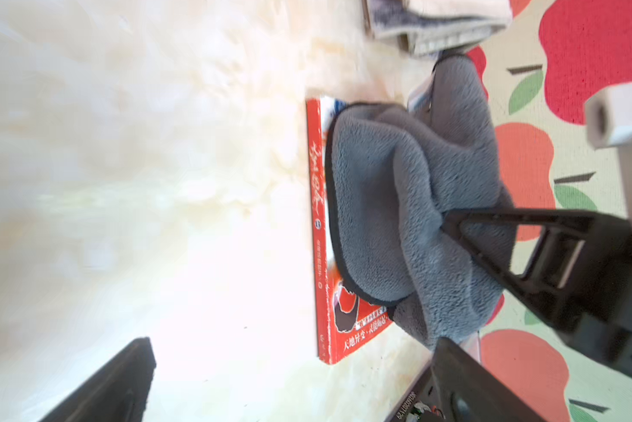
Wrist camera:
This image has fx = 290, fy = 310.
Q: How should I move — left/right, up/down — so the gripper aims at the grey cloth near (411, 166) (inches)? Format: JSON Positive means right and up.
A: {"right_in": 3.2, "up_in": 0.3}
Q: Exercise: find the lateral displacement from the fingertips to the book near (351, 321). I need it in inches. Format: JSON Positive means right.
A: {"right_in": 2.0}
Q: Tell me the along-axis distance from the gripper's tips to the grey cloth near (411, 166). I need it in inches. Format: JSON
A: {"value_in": 4.8}
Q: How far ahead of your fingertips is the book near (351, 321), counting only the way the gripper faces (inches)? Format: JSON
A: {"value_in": 4.4}
